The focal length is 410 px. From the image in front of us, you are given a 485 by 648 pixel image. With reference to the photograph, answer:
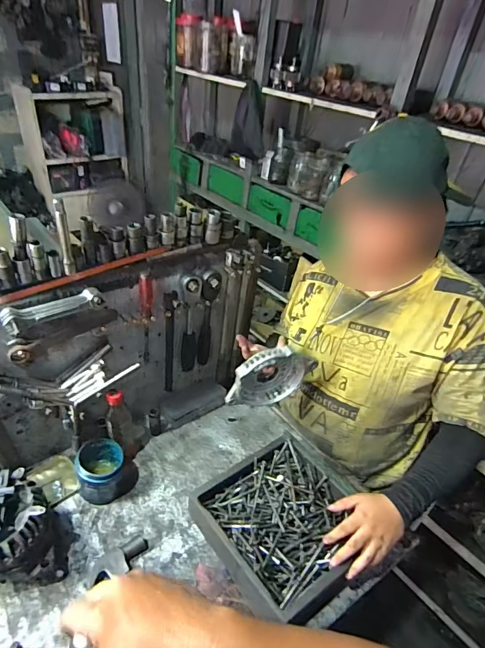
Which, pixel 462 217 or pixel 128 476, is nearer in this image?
pixel 128 476

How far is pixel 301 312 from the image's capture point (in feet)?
3.184

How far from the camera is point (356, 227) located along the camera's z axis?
0.767 meters

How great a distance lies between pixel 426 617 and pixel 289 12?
2255mm

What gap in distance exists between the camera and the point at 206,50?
74.15 inches

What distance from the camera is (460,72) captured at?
137.4 cm

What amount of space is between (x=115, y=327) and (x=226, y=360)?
12.60 inches

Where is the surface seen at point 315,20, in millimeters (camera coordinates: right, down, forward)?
(271, -1138, 1704)

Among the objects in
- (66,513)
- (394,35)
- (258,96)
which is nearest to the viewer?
(66,513)

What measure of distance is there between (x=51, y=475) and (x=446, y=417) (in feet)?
2.627

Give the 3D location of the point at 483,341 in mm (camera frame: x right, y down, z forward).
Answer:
(434, 36, 758)

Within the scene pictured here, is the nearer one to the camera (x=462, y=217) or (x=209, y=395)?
(x=209, y=395)

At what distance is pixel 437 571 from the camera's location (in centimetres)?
138.3

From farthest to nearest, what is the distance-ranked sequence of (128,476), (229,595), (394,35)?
(394,35)
(128,476)
(229,595)

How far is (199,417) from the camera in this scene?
99.2 centimetres

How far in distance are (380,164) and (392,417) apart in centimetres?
47.3

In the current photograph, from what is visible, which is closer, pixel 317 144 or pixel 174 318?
pixel 174 318

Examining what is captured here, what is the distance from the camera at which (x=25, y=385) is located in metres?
0.666

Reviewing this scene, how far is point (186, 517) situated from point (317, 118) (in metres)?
1.682

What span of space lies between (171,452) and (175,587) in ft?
1.823

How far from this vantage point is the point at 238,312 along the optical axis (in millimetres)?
970

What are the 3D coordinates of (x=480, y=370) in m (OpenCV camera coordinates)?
(0.432, 0.090, 0.758)

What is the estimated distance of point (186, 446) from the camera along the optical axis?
90.7cm
